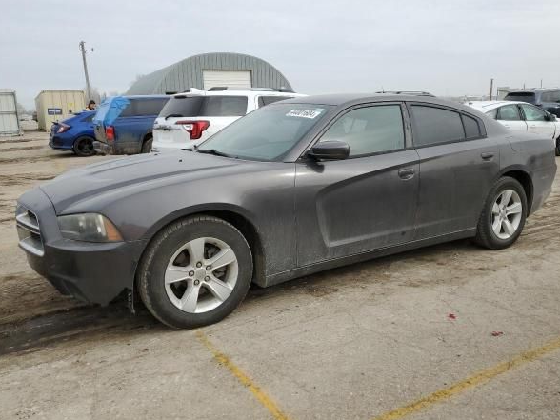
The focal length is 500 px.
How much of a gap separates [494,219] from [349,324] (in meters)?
2.32

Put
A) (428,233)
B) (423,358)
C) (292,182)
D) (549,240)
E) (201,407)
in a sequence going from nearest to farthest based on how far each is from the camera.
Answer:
(201,407) < (423,358) < (292,182) < (428,233) < (549,240)

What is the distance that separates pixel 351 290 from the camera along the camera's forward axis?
13.0 feet

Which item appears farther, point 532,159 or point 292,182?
point 532,159

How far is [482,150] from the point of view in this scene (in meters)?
4.59

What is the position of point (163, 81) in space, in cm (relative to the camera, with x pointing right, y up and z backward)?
(-699, 771, -3002)

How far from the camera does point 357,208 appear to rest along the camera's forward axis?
12.6ft

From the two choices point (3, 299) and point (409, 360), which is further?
point (3, 299)

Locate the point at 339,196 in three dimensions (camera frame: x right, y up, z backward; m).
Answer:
(0.45, 0.10, -3.74)

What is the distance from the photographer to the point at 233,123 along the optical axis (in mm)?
4835

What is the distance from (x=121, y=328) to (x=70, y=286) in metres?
0.52

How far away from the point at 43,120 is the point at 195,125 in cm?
3345

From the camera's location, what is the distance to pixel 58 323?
3.49 m

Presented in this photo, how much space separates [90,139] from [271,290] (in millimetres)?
13386

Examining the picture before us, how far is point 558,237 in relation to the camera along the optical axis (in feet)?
17.7

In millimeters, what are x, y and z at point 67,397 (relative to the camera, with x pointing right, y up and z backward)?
(-1090, -960, -2568)

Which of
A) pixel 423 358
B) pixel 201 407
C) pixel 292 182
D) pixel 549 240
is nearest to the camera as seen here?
pixel 201 407

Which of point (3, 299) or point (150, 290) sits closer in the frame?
point (150, 290)

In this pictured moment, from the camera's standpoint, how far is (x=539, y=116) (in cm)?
1271

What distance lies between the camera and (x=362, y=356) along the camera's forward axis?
293cm

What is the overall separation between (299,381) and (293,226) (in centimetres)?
120

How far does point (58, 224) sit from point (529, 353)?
9.67ft

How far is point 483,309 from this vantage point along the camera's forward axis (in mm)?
3591
